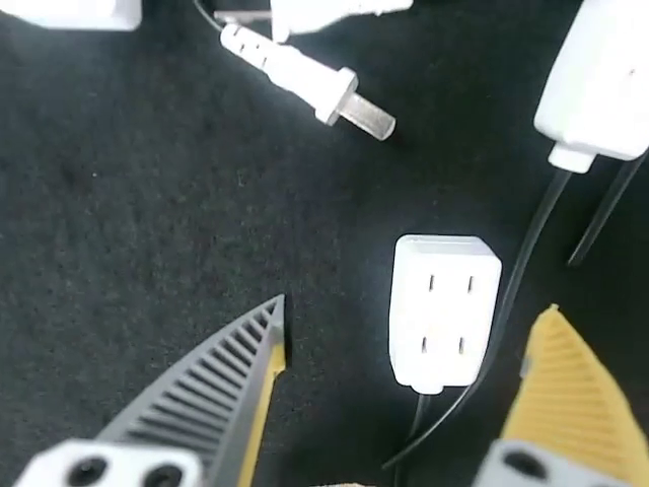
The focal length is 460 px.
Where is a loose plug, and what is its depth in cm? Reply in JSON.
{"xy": [305, 81], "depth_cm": 12.1}
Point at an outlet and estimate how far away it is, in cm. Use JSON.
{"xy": [443, 308], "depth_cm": 14.3}
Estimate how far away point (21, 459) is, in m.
0.190
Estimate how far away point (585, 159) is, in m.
0.131
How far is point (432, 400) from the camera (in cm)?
17.9
